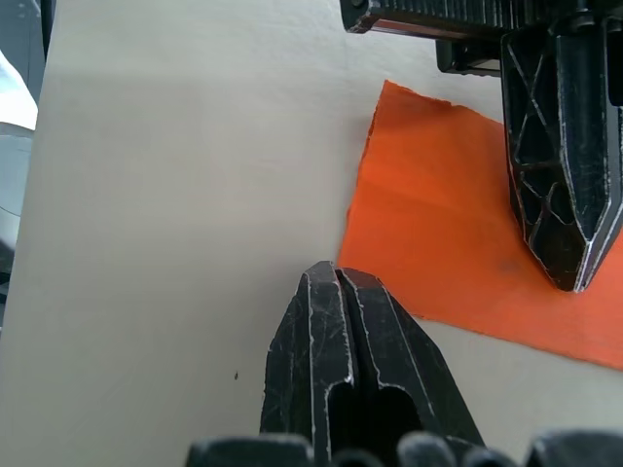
What's the camera depth reading for the spot at column 114, row 60, in centimeters? Tell me briefly.
13.9 cm from the camera.
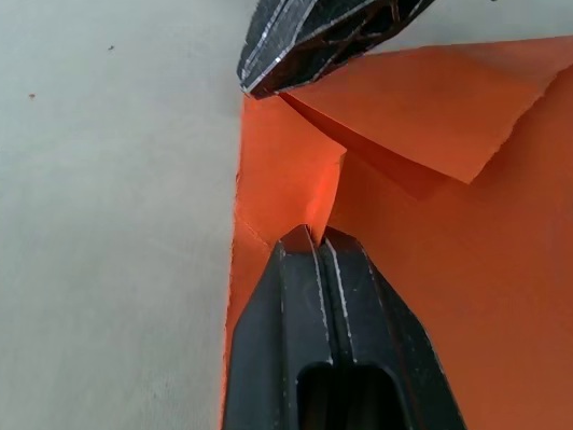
What's the camera depth reading for the spot at column 206, row 375, in centimeters? Tell me briefly.
9.1 cm from the camera.
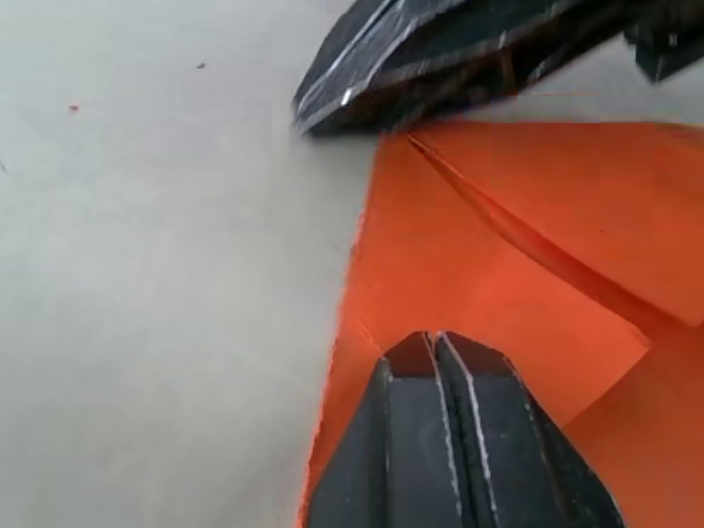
What's the camera depth reading for the spot at column 686, row 17, in centimeters? Tell me briefly.
11.8 cm from the camera.
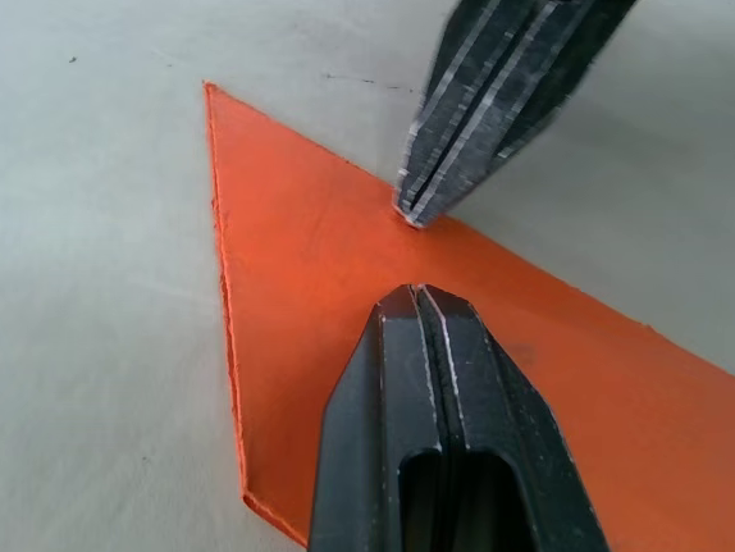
What's the camera depth reading for the spot at column 86, row 407, in centimeters? Tell me briefly.
8.8 cm from the camera.
